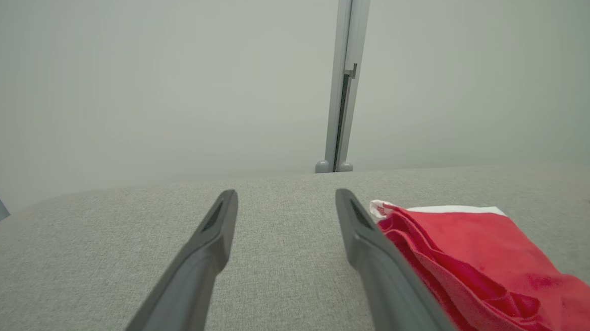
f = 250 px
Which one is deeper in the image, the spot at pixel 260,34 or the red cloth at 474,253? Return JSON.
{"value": "spot at pixel 260,34"}
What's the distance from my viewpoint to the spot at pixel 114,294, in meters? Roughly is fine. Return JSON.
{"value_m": 0.20}
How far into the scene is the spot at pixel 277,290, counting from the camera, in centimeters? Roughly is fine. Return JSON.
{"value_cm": 20}
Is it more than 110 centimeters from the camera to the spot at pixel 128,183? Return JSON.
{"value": false}
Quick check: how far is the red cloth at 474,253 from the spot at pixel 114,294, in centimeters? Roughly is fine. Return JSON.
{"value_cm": 29}
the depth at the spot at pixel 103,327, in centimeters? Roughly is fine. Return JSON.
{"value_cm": 17}
